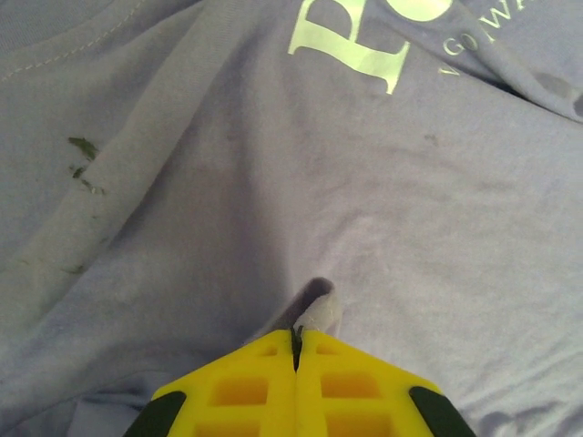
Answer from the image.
### Given the spot at (555, 40) and the spot at (361, 19), return the one closer to the camera. Format: JSON
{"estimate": "spot at (361, 19)"}

### Range to the spot at (175, 132), in m? Format: JSON
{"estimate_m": 0.13}

### Is the camera closer to the spot at (499, 411) than to the spot at (225, 263)? Format: JSON
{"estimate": false}

### Which lies at a shorter distance from the camera: the spot at (407, 248) or the spot at (174, 140)? Format: JSON
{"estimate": "spot at (174, 140)"}

